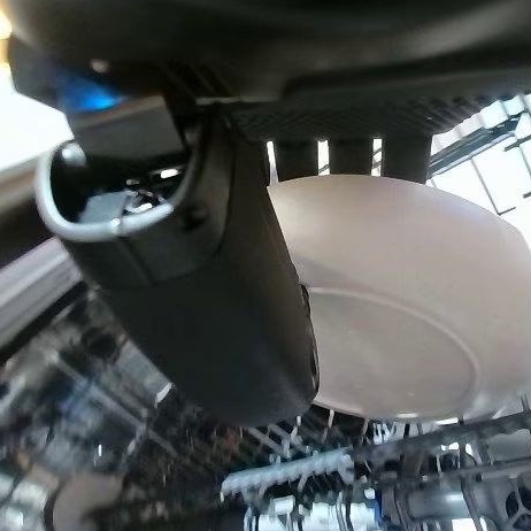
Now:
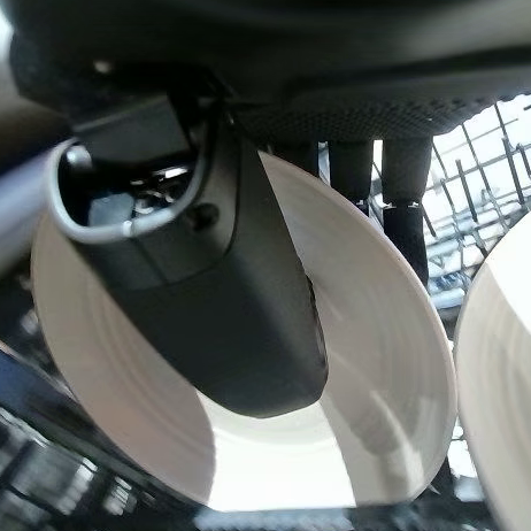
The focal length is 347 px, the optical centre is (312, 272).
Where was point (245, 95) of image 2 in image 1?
on the gripper
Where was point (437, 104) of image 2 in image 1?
on the gripper
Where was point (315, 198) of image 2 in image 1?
moved
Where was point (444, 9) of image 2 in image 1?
on the gripper
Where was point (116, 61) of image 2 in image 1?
on the gripper
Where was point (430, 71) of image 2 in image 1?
on the gripper
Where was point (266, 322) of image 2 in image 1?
on the gripper
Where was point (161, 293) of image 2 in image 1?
on the gripper
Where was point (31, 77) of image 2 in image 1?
on the gripper
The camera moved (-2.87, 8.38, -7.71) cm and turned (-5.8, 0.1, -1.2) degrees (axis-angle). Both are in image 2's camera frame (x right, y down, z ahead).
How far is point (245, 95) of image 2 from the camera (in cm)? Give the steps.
Same point in image 1: it moves with the camera, so can't triangulate
Estimated depth ~ 6.5 cm
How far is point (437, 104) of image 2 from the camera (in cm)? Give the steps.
Same point in image 1: it moves with the camera, so can't triangulate
Estimated depth ~ 7.1 cm
